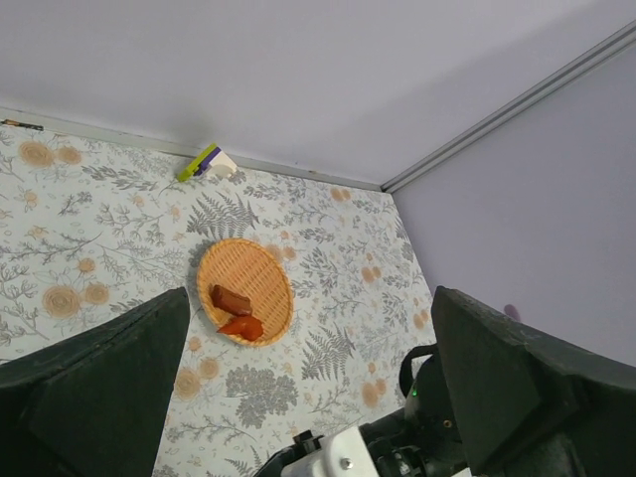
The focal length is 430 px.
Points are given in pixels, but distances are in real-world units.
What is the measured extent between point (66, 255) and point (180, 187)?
219mm

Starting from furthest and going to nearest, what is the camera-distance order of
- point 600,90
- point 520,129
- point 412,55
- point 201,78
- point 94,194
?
point 520,129
point 600,90
point 412,55
point 201,78
point 94,194

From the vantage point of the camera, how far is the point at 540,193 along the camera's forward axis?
960 mm

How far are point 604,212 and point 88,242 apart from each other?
947mm

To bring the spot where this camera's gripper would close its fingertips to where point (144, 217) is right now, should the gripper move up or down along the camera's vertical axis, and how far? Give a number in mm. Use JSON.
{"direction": "up", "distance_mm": 51}

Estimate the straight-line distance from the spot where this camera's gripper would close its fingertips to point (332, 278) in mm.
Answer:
715

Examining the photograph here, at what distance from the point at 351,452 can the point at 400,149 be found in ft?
2.948

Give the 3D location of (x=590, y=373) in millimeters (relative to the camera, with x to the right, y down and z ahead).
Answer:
(46, 23, 71)

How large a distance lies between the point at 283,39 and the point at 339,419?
0.599 metres

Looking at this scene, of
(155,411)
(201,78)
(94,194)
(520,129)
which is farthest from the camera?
(520,129)

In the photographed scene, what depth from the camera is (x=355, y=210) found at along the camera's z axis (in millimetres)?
1036

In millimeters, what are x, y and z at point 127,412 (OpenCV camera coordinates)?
(-45, 41, 99)

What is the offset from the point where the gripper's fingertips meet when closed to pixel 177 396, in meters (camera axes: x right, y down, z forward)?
(-0.177, 0.181, 0.391)

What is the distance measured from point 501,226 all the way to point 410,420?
0.840m

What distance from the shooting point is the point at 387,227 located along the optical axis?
1109mm

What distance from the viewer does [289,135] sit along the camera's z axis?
833mm

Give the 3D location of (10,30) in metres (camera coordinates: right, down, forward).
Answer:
(-0.340, -0.230, 0.470)

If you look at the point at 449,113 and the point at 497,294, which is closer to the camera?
the point at 449,113

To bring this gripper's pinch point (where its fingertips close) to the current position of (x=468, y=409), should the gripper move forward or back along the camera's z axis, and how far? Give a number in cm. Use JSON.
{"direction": "back", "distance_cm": 3.6}

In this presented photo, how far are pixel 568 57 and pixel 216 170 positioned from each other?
2.502ft

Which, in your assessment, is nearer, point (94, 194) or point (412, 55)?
point (94, 194)

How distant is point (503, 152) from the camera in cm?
102.1

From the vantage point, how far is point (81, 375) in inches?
3.15

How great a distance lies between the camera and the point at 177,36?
54.4 cm

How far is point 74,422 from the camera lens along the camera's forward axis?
0.254 feet

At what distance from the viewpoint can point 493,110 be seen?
1002mm

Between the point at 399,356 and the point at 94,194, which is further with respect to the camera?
the point at 399,356
